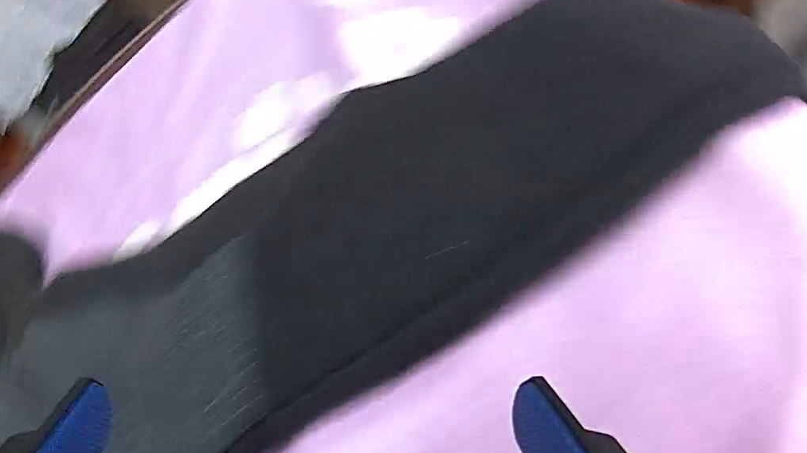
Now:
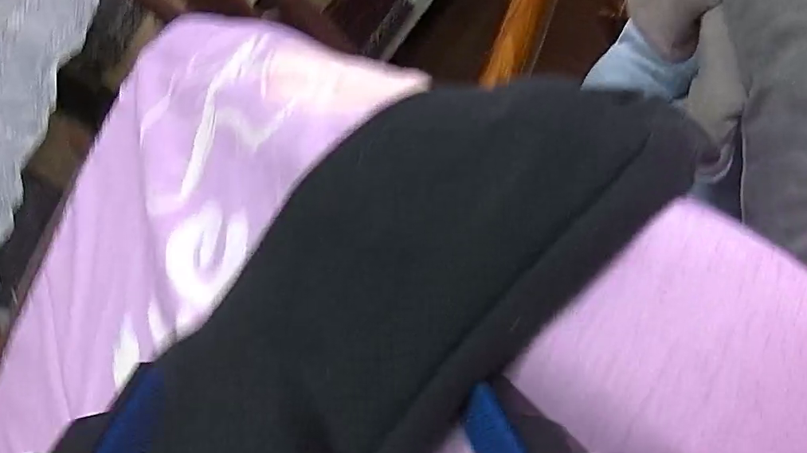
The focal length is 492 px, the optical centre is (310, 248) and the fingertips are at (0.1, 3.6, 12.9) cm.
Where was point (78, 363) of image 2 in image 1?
[182, 129]
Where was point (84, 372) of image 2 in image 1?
[190, 138]
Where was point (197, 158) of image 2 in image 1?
out of view
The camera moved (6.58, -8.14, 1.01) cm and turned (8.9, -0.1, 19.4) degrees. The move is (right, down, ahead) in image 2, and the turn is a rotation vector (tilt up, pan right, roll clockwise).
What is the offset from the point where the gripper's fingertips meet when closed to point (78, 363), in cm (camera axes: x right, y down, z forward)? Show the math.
Same point in image 1: (182, 129)
Lens distortion: too large to triangulate
Depth ≈ 32.4 cm
Right of the camera ≈ -17.0 cm
Down from the camera ≈ 8.4 cm
From the fingertips = (right, down, depth) − fingertips = (-17.0, 8.4, 32.4) − (0.1, 3.6, 12.9) = (-17.1, 4.8, 19.5) cm
Between the fingers? no
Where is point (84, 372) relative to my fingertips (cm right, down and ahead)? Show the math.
Same point in image 1: (190, 138)
Lens distortion: too large to triangulate
Depth ≈ 30.9 cm
Right of the camera ≈ -15.8 cm
Down from the camera ≈ 8.7 cm
From the fingertips = (right, down, depth) − fingertips = (-15.8, 8.7, 30.9) − (0.1, 3.6, 12.9) = (-15.9, 5.1, 18.0) cm
Between the fingers? no
